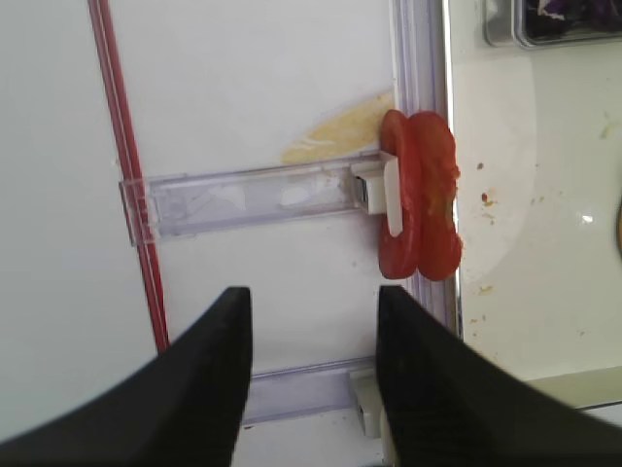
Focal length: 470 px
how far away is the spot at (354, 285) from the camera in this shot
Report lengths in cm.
~30.7 cm

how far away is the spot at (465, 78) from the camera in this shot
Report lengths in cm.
~28.3 cm

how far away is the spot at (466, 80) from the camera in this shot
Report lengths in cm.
~28.3 cm

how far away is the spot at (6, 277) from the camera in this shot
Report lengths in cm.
~28.7 cm

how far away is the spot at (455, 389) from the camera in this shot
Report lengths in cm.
~7.1 cm

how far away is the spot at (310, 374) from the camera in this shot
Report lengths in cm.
~31.9 cm

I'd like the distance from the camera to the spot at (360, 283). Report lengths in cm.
~30.7 cm

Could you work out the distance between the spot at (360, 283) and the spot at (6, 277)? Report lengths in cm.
~21.5 cm

